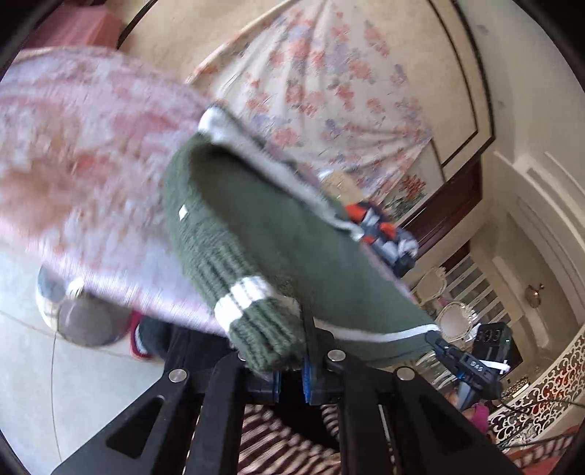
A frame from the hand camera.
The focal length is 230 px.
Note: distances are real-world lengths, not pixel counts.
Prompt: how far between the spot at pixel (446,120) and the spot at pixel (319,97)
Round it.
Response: Around 1.0 m, point to point.

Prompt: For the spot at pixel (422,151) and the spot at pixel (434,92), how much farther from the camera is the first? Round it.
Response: My estimate is 0.4 m.

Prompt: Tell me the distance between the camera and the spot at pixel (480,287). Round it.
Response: I'd estimate 2.6 m.

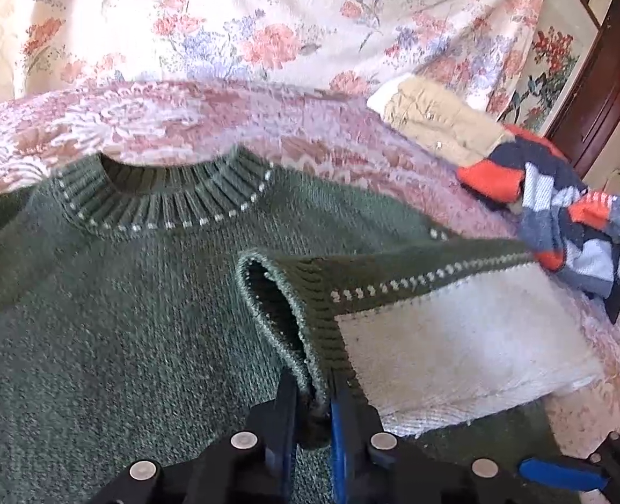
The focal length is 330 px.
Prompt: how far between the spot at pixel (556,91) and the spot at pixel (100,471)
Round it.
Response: Around 1.7 m, point to point.

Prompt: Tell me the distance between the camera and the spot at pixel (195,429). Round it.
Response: I'd estimate 0.1 m.

